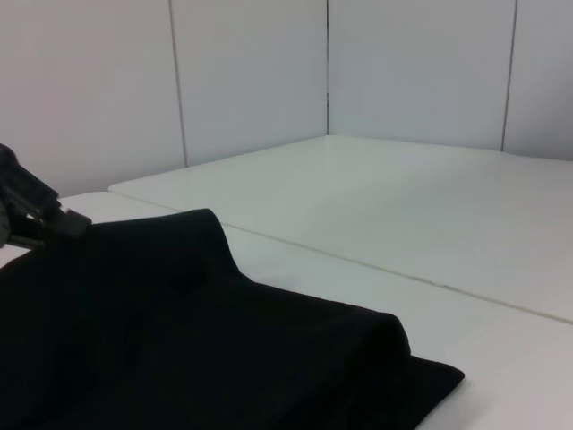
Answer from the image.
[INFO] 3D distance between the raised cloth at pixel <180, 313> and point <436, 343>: 188 millimeters.
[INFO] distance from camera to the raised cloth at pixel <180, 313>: 408 millimeters.
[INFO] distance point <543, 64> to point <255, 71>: 516 millimeters.
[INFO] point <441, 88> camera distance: 1046 millimeters.
